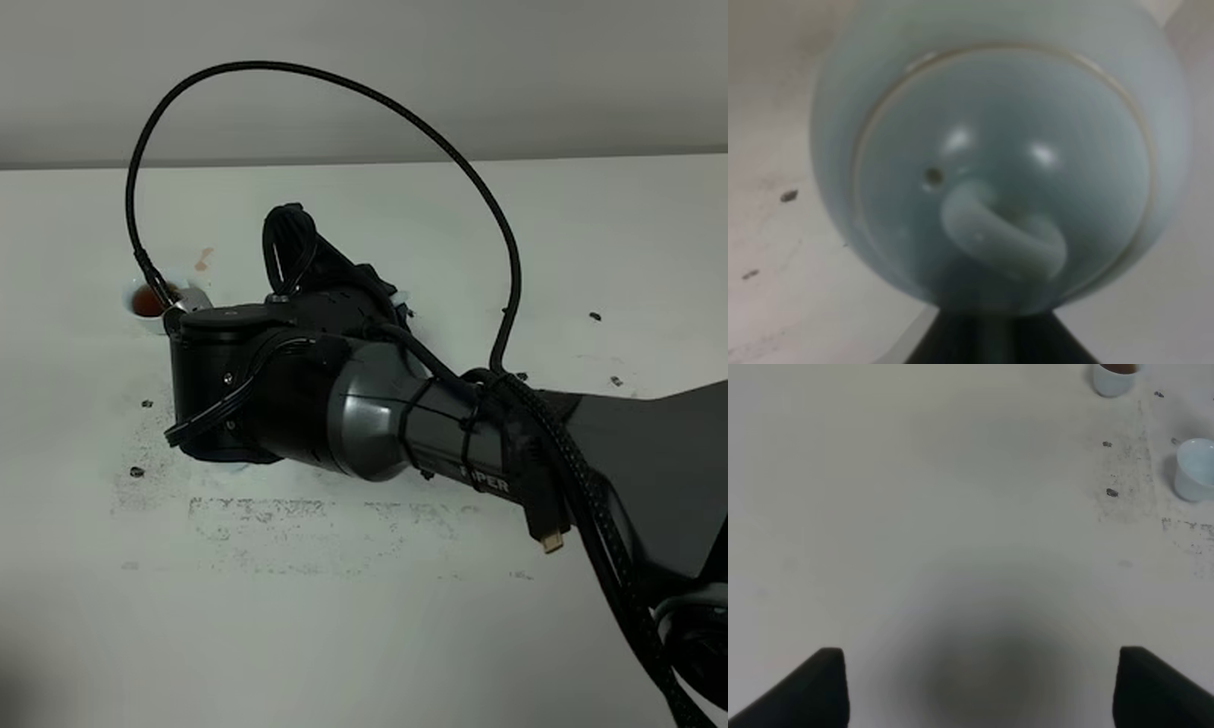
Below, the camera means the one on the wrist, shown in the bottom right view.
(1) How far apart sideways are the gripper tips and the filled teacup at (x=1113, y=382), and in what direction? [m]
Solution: Should be 0.136 metres to the right.
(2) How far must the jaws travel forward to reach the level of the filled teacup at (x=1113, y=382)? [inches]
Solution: 15.2 inches ahead.
